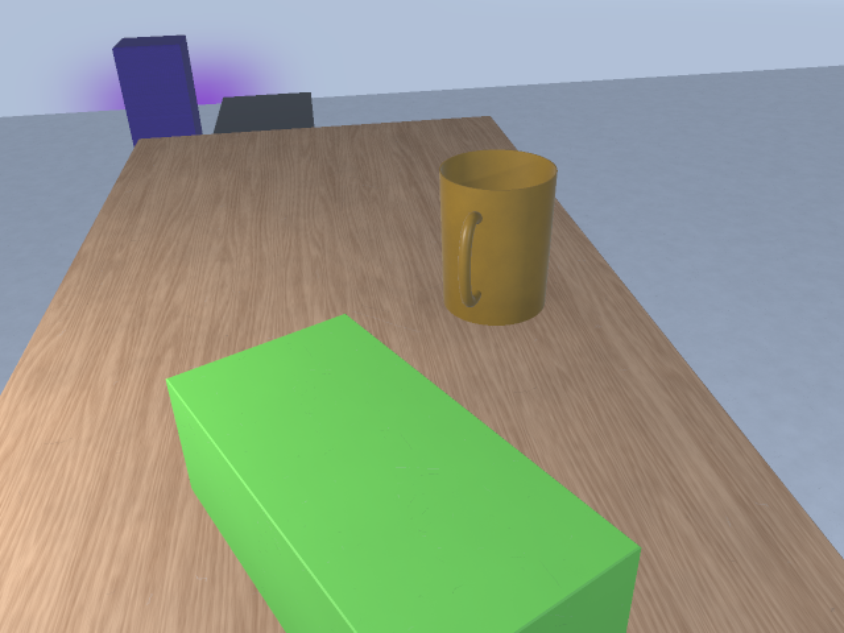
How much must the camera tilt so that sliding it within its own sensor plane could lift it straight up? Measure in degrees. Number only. 31
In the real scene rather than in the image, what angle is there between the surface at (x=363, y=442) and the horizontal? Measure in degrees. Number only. 0
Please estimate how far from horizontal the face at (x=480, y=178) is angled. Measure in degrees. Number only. 89
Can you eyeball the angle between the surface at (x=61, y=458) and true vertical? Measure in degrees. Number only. 90
